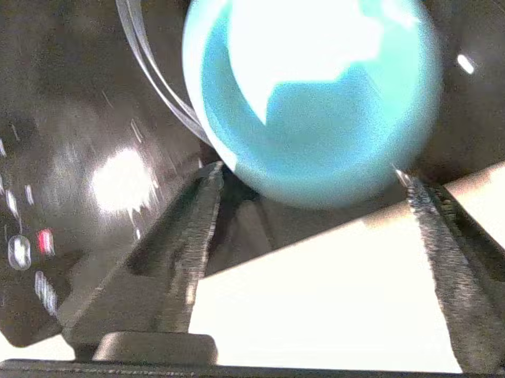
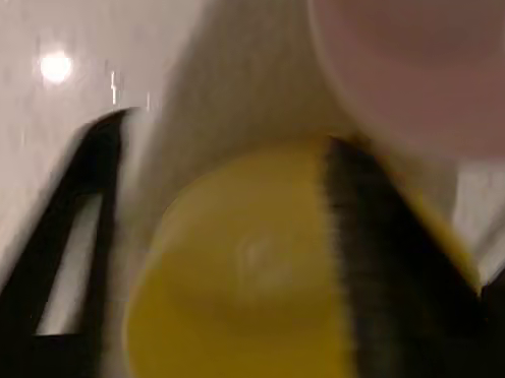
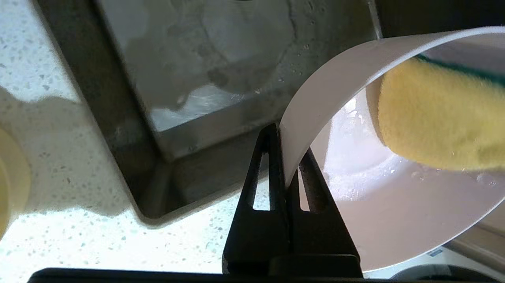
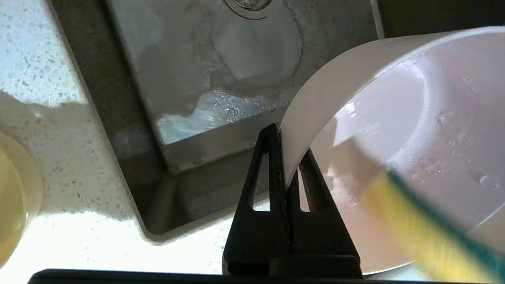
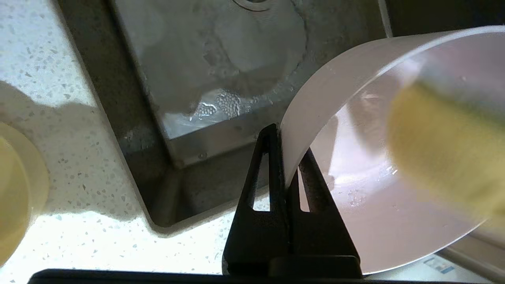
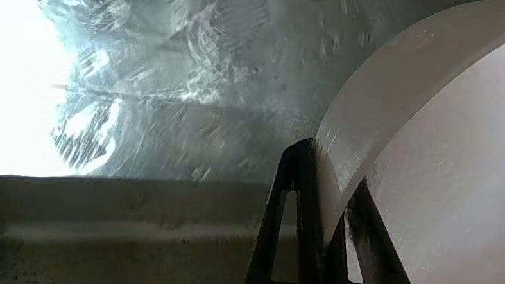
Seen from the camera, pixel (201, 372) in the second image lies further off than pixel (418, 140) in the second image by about 4 cm.
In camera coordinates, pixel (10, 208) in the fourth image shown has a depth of 17 cm.
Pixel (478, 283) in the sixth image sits 16 cm from the camera.
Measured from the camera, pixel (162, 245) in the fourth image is 24 cm away.
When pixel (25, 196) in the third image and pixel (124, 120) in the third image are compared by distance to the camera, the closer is pixel (25, 196) in the third image.
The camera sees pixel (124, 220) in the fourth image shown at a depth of 23 cm.
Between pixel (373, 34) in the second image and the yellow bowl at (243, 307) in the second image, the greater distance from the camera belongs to the yellow bowl at (243, 307) in the second image.
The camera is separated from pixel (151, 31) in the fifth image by 40 cm.
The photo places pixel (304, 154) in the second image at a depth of 25 cm.
